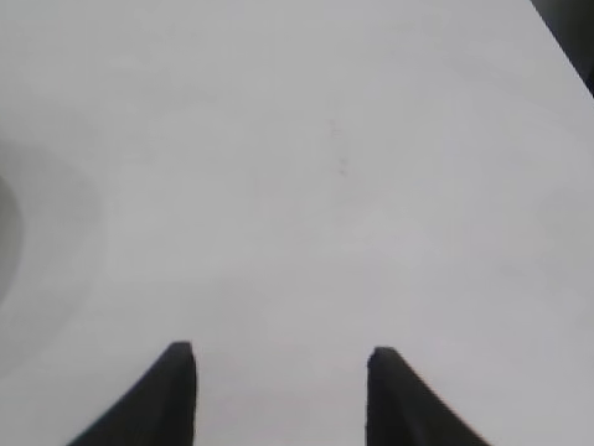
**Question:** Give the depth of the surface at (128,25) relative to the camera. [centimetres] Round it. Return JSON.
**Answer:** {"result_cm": 57}

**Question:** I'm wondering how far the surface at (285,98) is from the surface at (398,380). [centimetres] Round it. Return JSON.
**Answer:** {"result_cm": 42}

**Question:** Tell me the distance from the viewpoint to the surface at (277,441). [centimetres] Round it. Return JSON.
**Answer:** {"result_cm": 33}

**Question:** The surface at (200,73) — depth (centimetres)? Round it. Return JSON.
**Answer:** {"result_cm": 53}

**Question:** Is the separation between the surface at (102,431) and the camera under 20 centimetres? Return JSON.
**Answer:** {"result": true}

